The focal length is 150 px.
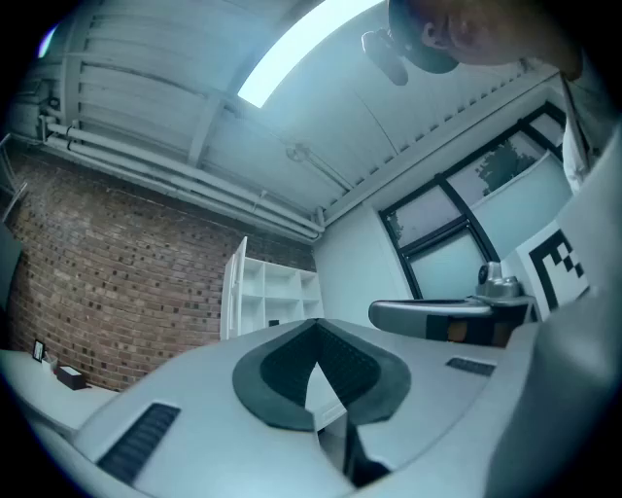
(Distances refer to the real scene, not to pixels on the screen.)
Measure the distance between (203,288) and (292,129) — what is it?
5.519 feet

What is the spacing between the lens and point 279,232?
203.2 centimetres

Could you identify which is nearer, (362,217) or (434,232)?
(434,232)

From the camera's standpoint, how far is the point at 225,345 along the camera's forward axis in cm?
6.4

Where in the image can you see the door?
(237, 287)

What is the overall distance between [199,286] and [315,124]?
1829mm

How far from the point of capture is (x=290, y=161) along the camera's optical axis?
1.500 meters

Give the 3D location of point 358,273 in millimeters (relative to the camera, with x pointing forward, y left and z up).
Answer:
(1678, -532, -311)

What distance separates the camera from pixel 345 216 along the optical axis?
2.070 metres

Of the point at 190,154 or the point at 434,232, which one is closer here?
the point at 190,154

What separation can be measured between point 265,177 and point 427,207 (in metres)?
2.020

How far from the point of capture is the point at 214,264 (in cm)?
125.2

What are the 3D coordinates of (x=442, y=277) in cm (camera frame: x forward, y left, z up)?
(121.4, -134.0, -31.3)

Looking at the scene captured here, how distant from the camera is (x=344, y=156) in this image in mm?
1503

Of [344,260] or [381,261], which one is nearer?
[381,261]

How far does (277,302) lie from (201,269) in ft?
2.604

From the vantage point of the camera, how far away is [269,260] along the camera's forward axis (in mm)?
1733

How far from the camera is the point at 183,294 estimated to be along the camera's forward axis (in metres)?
0.945
